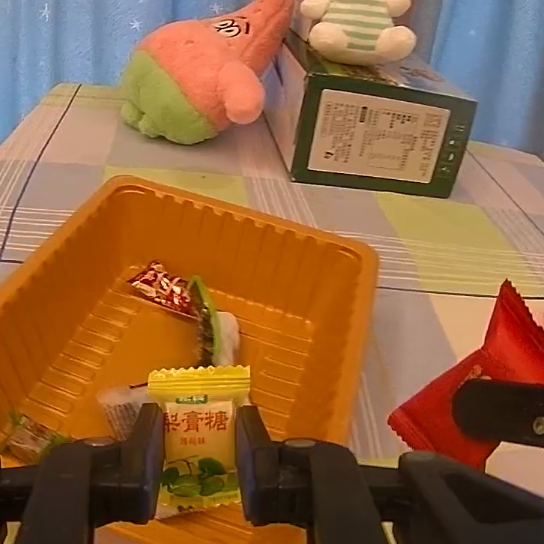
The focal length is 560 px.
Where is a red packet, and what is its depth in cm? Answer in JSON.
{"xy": [518, 350], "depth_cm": 16.6}
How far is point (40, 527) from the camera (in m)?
0.07
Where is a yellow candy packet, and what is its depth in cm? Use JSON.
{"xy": [198, 401], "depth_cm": 15.1}
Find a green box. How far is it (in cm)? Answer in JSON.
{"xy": [381, 127], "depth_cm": 56.8}
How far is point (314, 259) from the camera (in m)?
0.41
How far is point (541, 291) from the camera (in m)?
0.49
